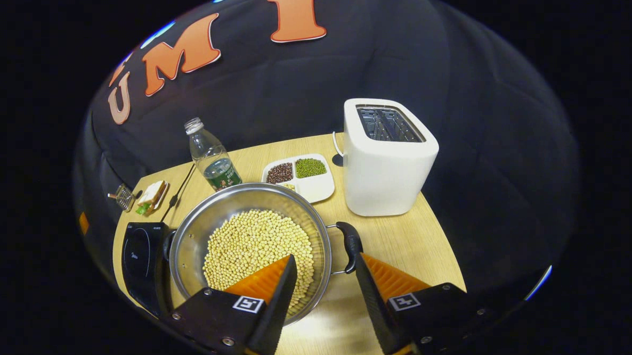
> What's the length of the vector from pixel (435, 241) to the steel pot near (250, 239)?
about 31.9 centimetres
> I want to know how far the white toaster near (389, 158) is from the camera.
about 18.1 centimetres
> Camera-to-pixel (277, 306) range?
about 7.2 centimetres
> How far apart are the white toaster near (389, 158) and the pale wooden table near (402, 253) in real space, point to point?
about 17.1 centimetres
> Please tell me whether pixel (379, 300) or pixel (437, 271) is farther from the camera.
pixel (437, 271)
> Camera-to-steel pot near (250, 239) range?
about 26.4 centimetres
> Which one is more in the foreground, pixel (435, 241) or pixel (272, 170)?
pixel (435, 241)
